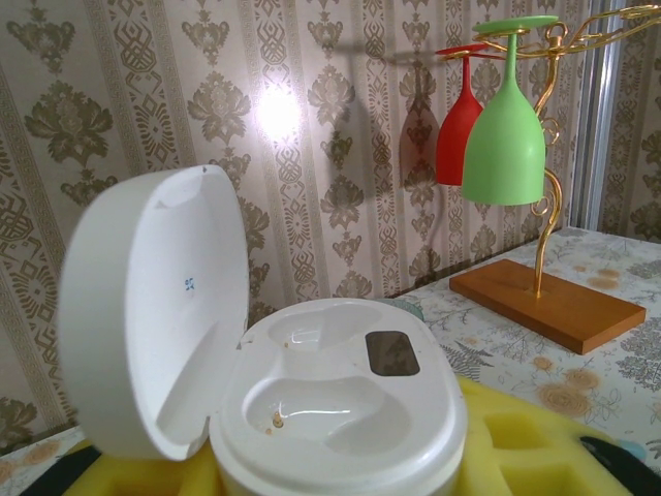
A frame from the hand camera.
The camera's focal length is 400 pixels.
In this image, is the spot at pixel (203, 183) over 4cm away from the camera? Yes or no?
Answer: yes
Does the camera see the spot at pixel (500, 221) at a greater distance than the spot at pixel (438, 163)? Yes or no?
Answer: yes
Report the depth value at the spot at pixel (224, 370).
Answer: roughly 7.3cm
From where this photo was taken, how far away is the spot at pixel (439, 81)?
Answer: roughly 57.9cm
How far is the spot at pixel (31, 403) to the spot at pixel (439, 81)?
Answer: roughly 63.5cm
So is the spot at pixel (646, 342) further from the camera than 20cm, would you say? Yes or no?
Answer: yes
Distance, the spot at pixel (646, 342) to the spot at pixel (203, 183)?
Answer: roughly 54.1cm
